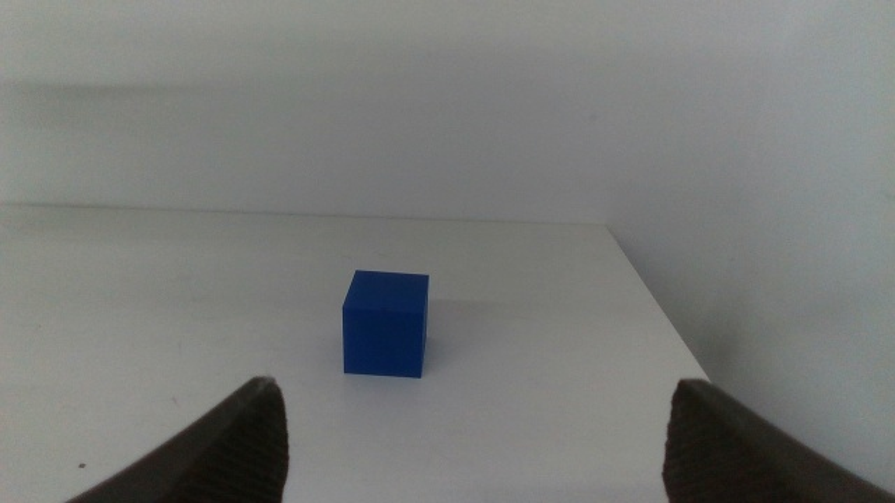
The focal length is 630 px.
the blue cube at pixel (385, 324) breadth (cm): 5.2
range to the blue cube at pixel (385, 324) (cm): 39.6
